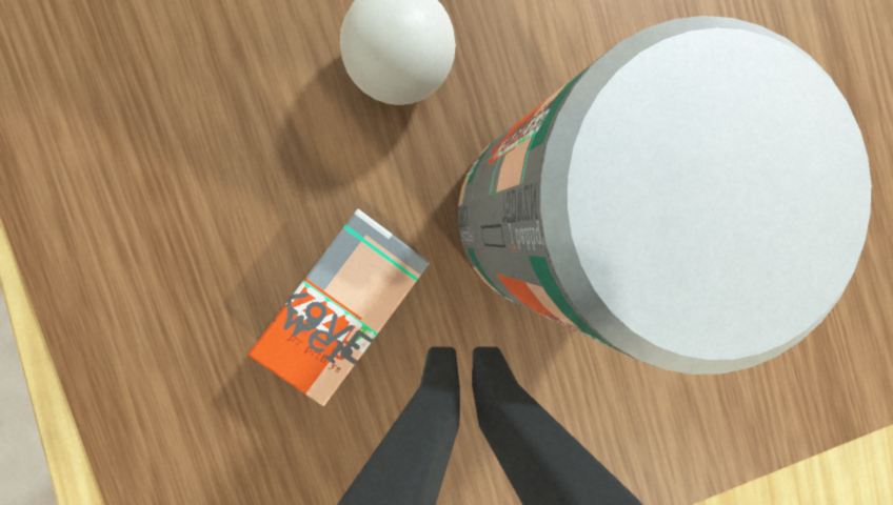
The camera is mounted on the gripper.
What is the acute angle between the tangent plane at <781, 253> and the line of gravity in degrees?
90°
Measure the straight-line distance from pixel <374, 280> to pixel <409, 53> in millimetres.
76 millimeters
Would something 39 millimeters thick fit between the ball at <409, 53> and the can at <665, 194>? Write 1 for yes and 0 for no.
0
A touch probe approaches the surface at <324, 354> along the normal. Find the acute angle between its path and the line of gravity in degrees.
0°
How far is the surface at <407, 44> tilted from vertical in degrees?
69°
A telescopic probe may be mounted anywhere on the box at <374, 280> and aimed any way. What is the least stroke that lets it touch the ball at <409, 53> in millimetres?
39 millimeters
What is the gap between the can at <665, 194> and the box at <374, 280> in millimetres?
15 millimeters
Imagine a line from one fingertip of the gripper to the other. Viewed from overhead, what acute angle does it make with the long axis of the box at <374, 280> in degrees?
54°
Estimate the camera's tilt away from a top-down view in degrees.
8°
